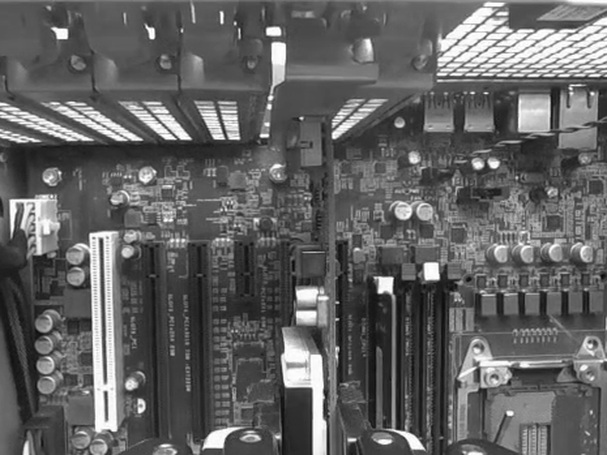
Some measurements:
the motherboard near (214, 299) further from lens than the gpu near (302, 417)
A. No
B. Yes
B
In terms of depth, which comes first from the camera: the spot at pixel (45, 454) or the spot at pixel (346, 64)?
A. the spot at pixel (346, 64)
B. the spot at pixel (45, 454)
A
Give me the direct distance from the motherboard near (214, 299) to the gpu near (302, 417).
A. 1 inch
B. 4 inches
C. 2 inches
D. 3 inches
B
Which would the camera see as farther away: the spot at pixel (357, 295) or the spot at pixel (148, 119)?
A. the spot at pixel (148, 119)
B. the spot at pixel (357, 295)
B
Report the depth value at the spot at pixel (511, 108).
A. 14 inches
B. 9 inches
B
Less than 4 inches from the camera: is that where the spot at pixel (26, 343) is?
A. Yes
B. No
B
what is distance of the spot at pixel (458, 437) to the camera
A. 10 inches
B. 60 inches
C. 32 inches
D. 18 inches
A
